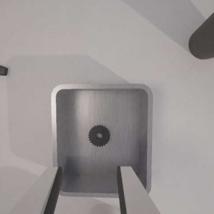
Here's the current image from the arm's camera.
**In the actual world, the bin located at <123, 144> is how far from the spot at <144, 10> (inches)? A rough figure will do. Tell me briefly.**
The distance of the bin located at <123, 144> from the spot at <144, 10> is about 8 inches.

**Estimate the camera's range to the bin located at <123, 144>. (in inches) A rough figure will do. Tell me briefly.**
Seen from the camera, the bin located at <123, 144> lies at a depth of 9 inches.

**Work out how far the spot at <144, 10> is from the camera's viewpoint. (in inches) A rough figure will do. Tell me briefly.**
The z-distance from the camera to the spot at <144, 10> is 9 inches.

**How far is the gear located at <96, 139> from where the picture was taken (inches)? A rough figure will do. Tell me briefly.**
The camera is separated from the gear located at <96, 139> by 9 inches.

**I want to know how far the spot at <22, 167> is from the camera. (in inches) A rough figure will do. Tell me briefly.**
Looking through the camera, the spot at <22, 167> is about 9 inches away.

